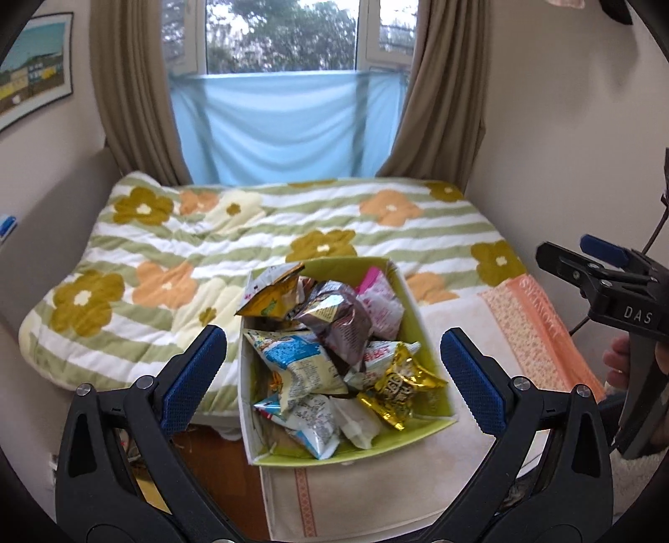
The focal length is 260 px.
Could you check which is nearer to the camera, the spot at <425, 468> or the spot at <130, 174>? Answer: spot at <425, 468>
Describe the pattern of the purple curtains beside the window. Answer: The curtains are not purple; they are plain brownish-beige with no visible pattern.
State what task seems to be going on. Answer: A gripper seems to be picking up or placing snack packets in an open container.
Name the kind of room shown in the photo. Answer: A bedroom
